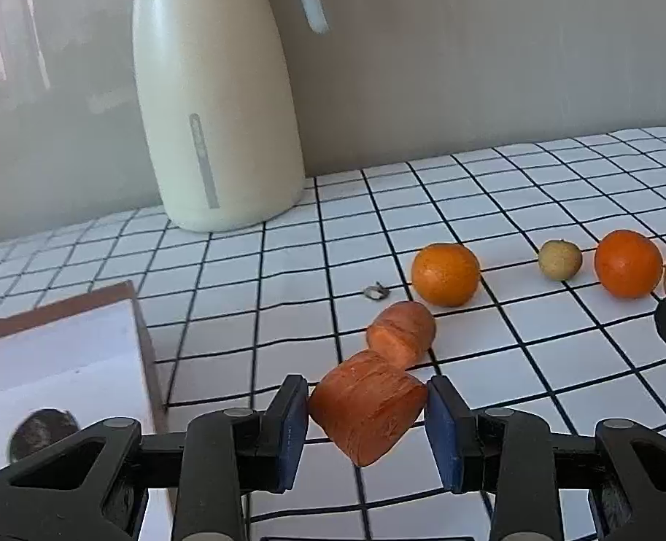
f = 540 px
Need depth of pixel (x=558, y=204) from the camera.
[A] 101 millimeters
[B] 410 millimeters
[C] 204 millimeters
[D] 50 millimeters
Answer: [B]
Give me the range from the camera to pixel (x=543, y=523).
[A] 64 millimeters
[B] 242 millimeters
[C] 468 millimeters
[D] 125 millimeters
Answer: [A]
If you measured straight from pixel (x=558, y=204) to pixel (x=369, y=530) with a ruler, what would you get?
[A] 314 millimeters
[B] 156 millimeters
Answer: [A]
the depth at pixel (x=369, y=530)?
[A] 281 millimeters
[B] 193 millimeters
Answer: [B]
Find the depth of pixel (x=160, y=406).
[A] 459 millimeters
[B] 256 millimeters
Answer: [B]
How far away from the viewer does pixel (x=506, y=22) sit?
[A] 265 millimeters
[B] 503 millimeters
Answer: [B]
